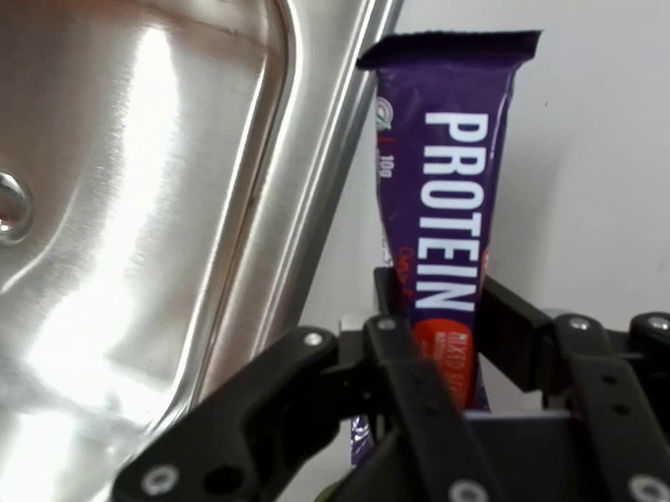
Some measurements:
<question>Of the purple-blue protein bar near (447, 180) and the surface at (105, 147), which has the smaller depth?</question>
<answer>The purple-blue protein bar near (447, 180) is nearer.</answer>
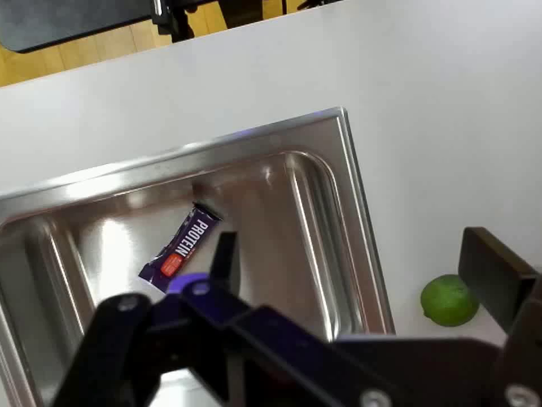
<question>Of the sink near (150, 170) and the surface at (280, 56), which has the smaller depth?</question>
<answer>The sink near (150, 170) is nearer.</answer>
